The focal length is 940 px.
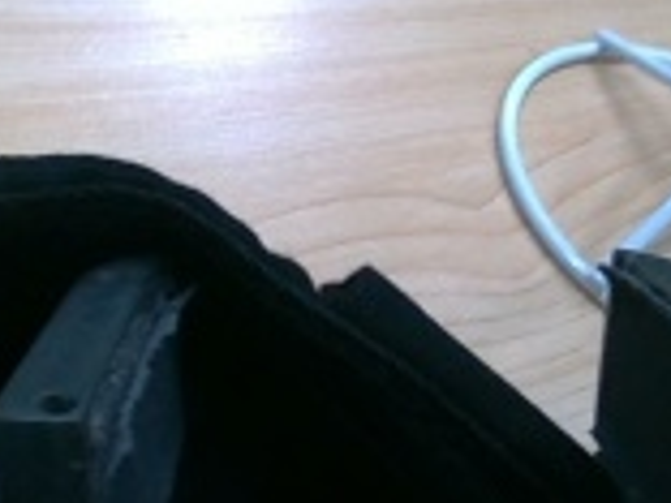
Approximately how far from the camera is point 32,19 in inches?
10.11

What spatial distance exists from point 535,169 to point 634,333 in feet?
0.646

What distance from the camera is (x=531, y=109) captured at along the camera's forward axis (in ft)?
0.983

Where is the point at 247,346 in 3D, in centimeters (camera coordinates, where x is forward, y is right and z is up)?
(10.0, -1.0, -1.0)

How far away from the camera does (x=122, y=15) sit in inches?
10.58

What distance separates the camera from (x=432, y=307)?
0.237 metres

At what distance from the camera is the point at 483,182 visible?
272 millimetres

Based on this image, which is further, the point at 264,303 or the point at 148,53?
the point at 148,53

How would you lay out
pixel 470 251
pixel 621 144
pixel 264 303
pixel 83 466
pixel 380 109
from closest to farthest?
pixel 83 466 < pixel 264 303 < pixel 470 251 < pixel 380 109 < pixel 621 144

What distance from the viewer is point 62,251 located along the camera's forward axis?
99 millimetres

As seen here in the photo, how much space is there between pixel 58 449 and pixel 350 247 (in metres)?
0.175

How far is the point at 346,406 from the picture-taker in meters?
0.096

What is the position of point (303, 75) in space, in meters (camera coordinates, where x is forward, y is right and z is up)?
(0.278, -0.010, 0.052)

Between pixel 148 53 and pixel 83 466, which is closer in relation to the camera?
pixel 83 466

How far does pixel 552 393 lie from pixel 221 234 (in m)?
0.156

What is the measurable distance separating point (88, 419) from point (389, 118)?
0.217 metres

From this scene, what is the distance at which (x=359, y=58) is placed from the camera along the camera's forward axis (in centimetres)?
29.1

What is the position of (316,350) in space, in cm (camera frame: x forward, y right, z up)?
(9.4, -0.2, -1.0)

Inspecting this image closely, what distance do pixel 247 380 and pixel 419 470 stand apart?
23mm

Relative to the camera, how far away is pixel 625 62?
13.08 inches

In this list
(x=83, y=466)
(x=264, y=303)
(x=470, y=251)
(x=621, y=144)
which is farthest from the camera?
(x=621, y=144)

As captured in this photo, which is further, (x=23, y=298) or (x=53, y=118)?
(x=53, y=118)

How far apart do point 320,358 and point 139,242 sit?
0.075 ft
